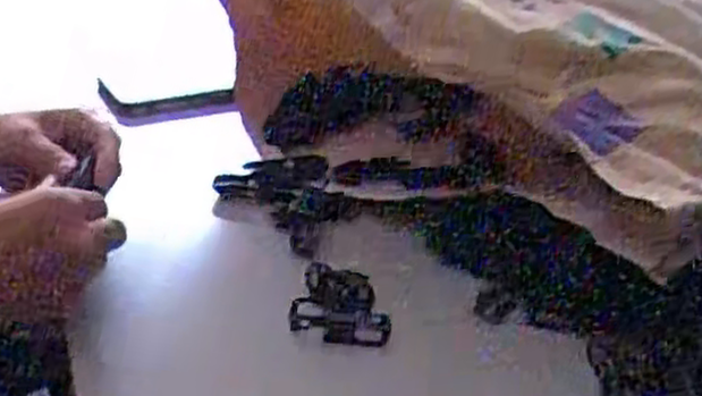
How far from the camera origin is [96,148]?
553 mm

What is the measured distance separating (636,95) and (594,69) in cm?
3.7

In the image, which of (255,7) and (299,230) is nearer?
(299,230)

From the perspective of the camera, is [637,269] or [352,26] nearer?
[637,269]

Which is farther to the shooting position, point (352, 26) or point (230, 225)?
point (352, 26)

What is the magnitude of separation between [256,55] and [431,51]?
168 millimetres

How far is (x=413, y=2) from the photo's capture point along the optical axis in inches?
28.46

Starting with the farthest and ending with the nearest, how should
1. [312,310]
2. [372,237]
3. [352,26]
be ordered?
[352,26], [372,237], [312,310]

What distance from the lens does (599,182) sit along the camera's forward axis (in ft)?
1.915

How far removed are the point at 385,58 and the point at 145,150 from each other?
242 mm

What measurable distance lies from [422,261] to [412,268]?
0.010m

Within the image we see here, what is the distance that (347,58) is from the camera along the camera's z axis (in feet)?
2.523

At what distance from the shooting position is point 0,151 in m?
0.590

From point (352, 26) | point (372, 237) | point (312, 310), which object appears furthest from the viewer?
point (352, 26)

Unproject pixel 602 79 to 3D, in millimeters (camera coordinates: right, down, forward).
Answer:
(188, -89, 660)

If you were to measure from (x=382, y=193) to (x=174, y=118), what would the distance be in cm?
24.5

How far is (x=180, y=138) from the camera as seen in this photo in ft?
2.672

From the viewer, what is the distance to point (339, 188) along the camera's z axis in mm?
681

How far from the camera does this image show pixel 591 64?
0.678 meters

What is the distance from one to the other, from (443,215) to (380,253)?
0.062 meters

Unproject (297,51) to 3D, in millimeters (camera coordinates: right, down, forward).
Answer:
(-48, -132, 784)

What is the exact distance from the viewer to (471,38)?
0.708 metres

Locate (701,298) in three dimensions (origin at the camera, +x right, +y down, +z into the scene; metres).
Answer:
(0.224, 0.064, 0.575)
